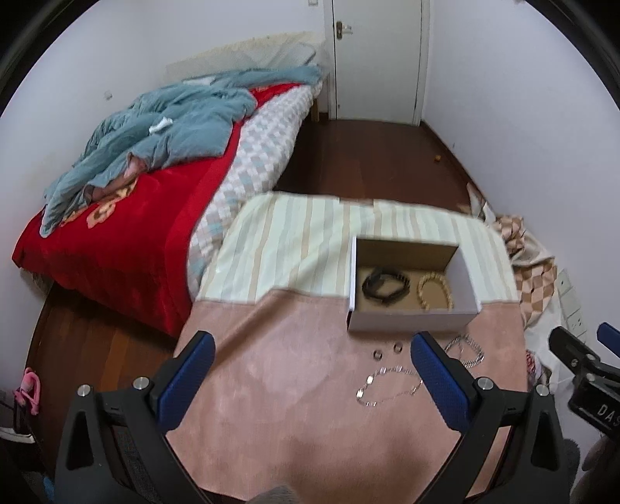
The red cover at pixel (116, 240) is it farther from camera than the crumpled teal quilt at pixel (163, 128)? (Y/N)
N
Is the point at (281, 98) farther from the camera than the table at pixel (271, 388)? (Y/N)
Y
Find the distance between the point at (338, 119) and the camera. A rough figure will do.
2.02 m
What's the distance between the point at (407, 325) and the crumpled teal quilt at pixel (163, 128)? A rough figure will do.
0.89 m
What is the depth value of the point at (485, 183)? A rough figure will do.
1.06 m
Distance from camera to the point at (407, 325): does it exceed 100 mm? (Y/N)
Y
